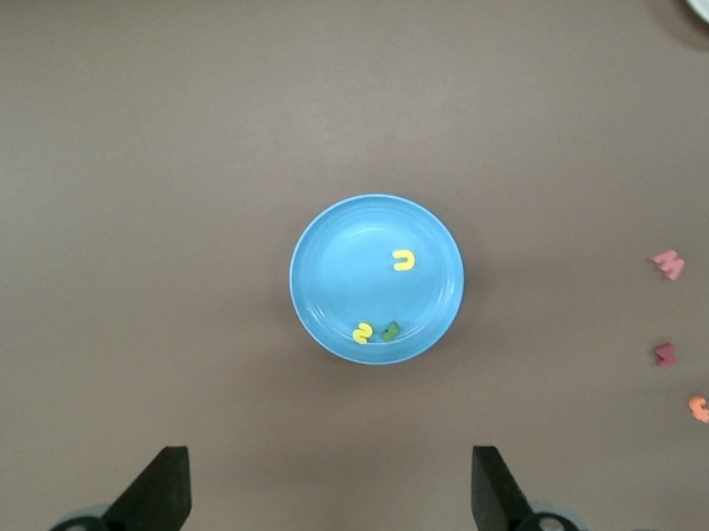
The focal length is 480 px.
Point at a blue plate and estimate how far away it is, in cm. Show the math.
Pixel: (347, 282)
Edge pixels: (290, 279), (463, 279)
Size in pixels = 463 - 290 = 173 px
Actual size ≈ 19.7 cm
Distance from the camera = focal length * actual size / size in pixels = 480 * 19.7 / 173 = 54.7 cm
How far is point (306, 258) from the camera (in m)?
0.552
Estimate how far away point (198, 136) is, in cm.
54.8
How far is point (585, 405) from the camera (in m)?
0.590
